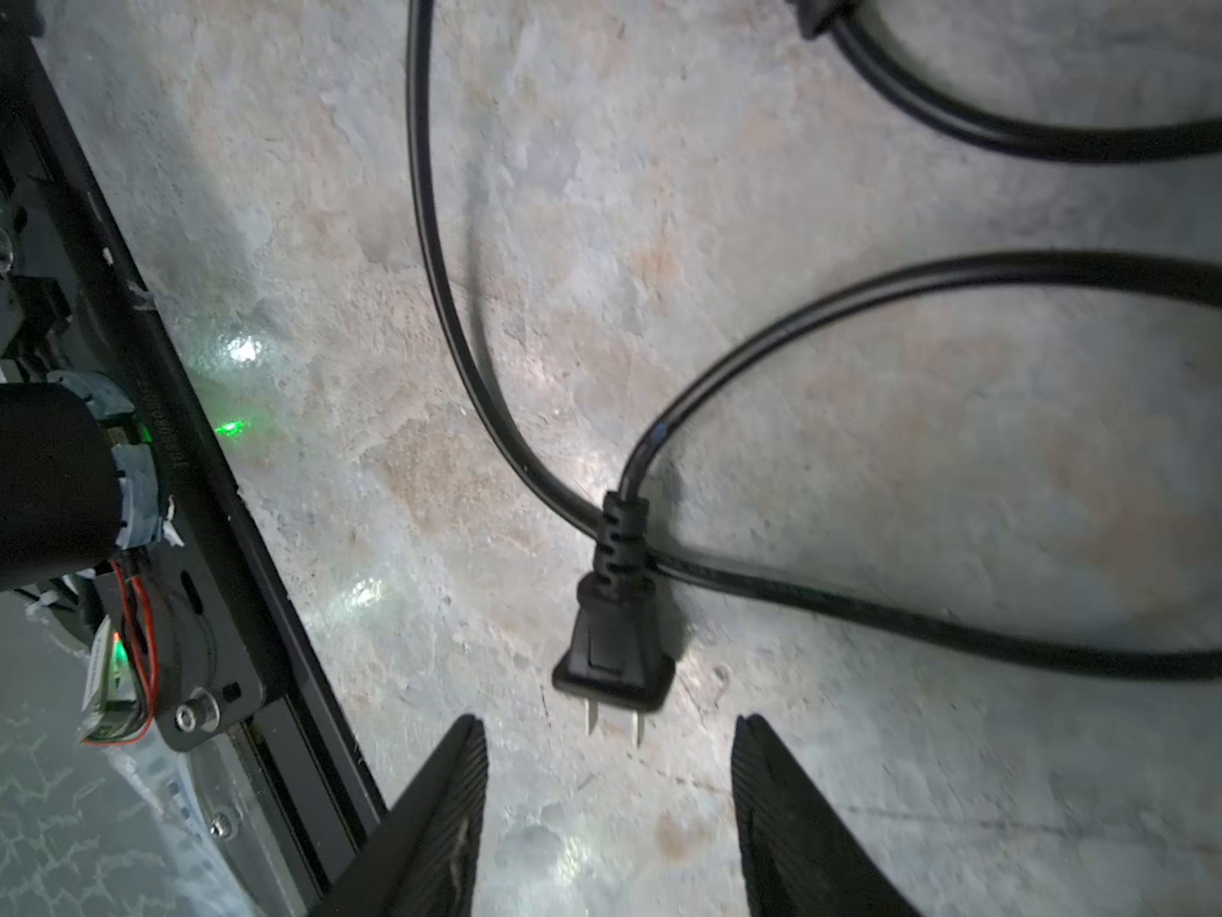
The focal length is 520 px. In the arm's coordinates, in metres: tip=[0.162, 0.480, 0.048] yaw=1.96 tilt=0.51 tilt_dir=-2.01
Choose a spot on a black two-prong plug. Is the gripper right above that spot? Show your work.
Black two-prong plug: pixel (618, 670)
Going straight down, the gripper lands at: (639, 679)
Offset right in the picture ≈ -0.005 m
Offset up in the picture ≈ 0.001 m
Picture right, in the arm's axes = (cos(yaw), sin(yaw)) = (cos(1.96), sin(1.96)) = (-0.379, 0.925)
Picture up, in the arm's axes = (-sin(yaw), cos(yaw)) = (-0.925, -0.379)
Move = offset right · picture right + offset up · picture up = -0.005 · (-0.379, 0.925) + 0.001 · (-0.925, -0.379) = (0.001, -0.005) m
Target = tip + move = (0.162, 0.480) + (0.001, -0.005) = (0.163, 0.475) m
Distance to move = √(0.001² + (-0.005)²) = 0.005 m
Lined up (within 0.02 m)? 0.005 < 0.02, so yes
